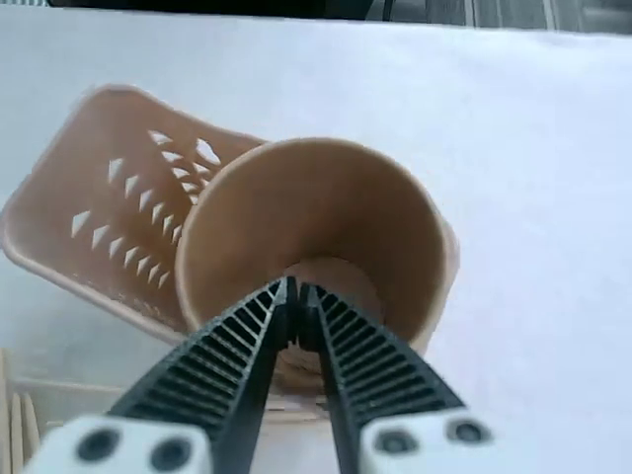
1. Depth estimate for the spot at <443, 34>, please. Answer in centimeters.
39.7 cm
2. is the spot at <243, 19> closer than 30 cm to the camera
No
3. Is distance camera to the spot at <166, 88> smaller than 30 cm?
No
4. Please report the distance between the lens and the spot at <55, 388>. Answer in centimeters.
29.5 cm
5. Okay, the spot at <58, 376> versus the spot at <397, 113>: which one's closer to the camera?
The spot at <58, 376>
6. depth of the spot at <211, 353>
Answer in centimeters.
10.0 cm
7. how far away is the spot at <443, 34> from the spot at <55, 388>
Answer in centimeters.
41.0 cm
